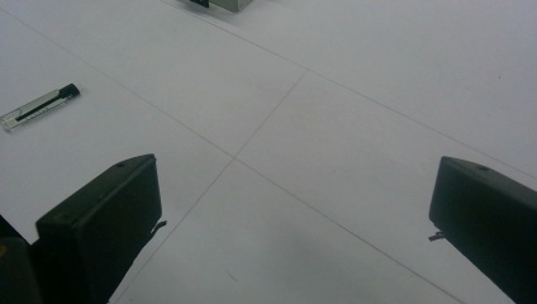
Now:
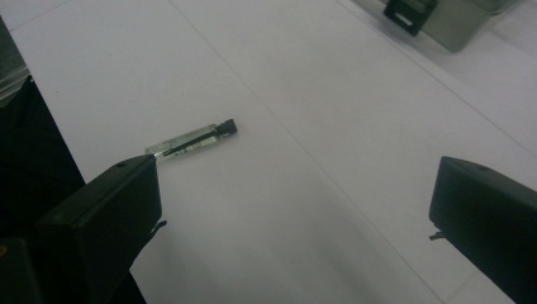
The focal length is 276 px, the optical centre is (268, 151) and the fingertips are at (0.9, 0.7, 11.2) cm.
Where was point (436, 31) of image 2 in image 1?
[218, 0]
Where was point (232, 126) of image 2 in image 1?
[73, 88]
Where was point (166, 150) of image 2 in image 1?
[17, 115]
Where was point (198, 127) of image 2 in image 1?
[44, 94]
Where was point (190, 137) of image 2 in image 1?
[37, 102]
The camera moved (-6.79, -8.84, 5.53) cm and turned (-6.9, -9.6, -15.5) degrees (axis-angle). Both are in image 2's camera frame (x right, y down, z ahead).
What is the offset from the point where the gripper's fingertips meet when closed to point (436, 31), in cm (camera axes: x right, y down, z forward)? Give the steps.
Match in image 1: (218, 0)
Lens distortion: small
Without the rotation = (218, 0) rotated by (6.9, 9.6, 15.5) degrees = (312, -48)
Shift in x = 312 − 436 = -124 px
Pixels from centre = 312 − 268 = 44 px
Depth = (focal length × move right − pixels from centre × move ahead) / shift = (276 × (-6.79) − 44 × 5.53) / (-124) = (-1874.04 − 243.32) / (-124) = -2117.36 / (-124) = 17.1 cm
Right of the camera ≈ 10.6 cm
Down from the camera ≈ -7.5 cm
From the fingertips = (right, down, depth) − fingertips = (10.6, -7.5, 17.1) − (0.9, 0.7, 11.2) = (9.7, -8.2, 5.9) cm
Between the fingers? no
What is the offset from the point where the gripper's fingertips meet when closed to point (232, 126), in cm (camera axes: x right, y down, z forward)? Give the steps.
Match in image 1: (73, 88)
Lens distortion: small
Without the rotation = (73, 88) rotated by (6.9, 9.6, 15.5) degrees = (155, 18)
Shift in y = 18 − 126 = -108 px
Pixels from centre = 18 − 151 = -133 px
Depth = (focal length × move down − pixels from centre × move ahead) / shift = (276 × (-8.84) − (-133) × 5.53) / (-108) = (-2439.84 − (-735.49)) / (-108) = -1704.35 / (-108) = 15.8 cm
Right of the camera = (x − centre x) × depth / focal length = (232 − 268) × 15.8 / 276 = -2.1 cm
Down from the camera = (y − centre y) × depth / focal length = (126 − 151) × 15.8 / 276 = -1.4 cm
From the fingertips = (right, down, depth) − fingertips = (-2.1, -1.4, 15.8) − (0.9, 0.7, 11.2) = (-3.0, -2.1, 4.6) cm
Between the fingers? no
